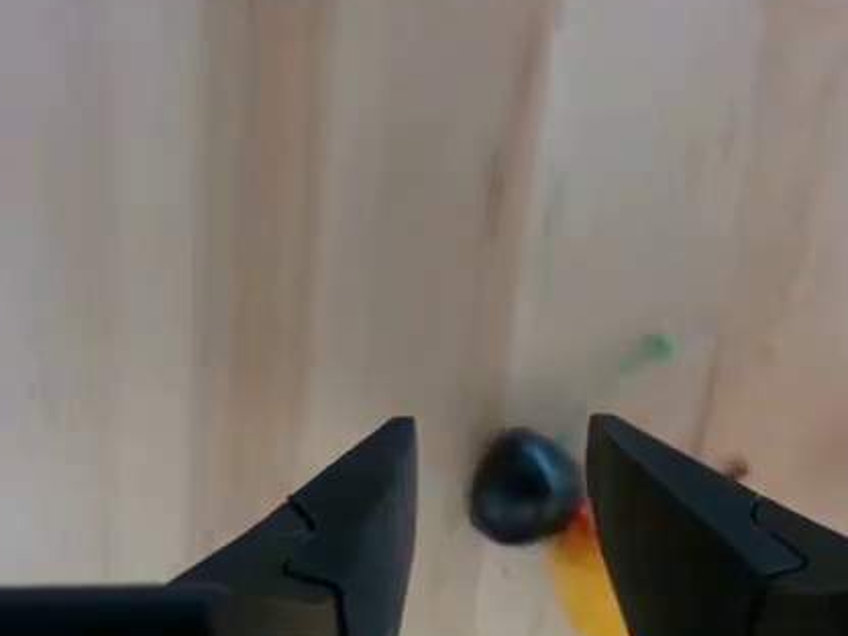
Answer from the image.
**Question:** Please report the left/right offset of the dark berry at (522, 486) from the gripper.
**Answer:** Right: 0.005 m

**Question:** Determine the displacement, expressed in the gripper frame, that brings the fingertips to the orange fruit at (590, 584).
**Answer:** Right: 0.021 m, then down: 0.050 m, then forward: 0.028 m

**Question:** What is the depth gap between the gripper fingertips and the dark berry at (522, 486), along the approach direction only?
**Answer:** Approx. 0.025 m

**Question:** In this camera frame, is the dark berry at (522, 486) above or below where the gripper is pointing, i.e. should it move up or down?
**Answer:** Down

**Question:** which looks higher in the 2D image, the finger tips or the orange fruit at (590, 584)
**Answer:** The finger tips

